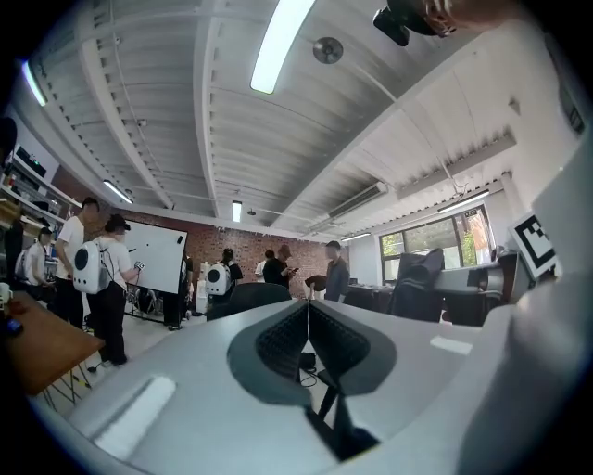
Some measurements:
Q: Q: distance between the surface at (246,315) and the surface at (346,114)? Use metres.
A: approximately 2.30 m
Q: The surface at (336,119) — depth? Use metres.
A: approximately 1.62 m
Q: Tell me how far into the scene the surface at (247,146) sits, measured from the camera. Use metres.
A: approximately 2.02 m
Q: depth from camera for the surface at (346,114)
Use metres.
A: approximately 1.54 m
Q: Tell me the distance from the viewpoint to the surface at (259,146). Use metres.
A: approximately 2.04 m
